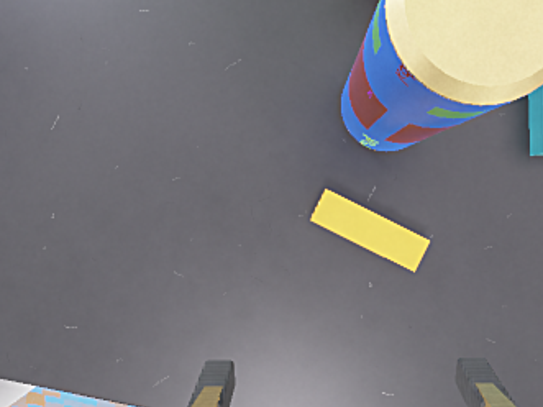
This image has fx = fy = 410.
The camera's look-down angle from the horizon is 85 deg.
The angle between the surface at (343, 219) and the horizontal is 0 deg.
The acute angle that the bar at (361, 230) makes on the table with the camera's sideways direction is 26 deg.
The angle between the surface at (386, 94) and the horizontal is 90 deg.
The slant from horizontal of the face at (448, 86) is 45 deg.
